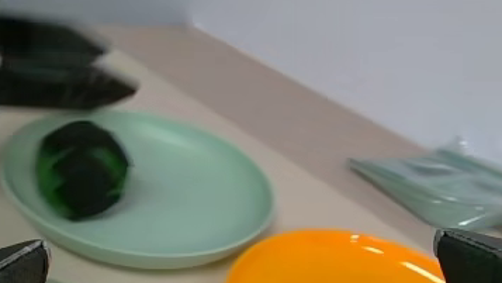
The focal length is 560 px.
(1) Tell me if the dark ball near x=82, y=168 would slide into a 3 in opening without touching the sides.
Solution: yes
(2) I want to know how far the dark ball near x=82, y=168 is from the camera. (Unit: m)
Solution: about 0.377 m
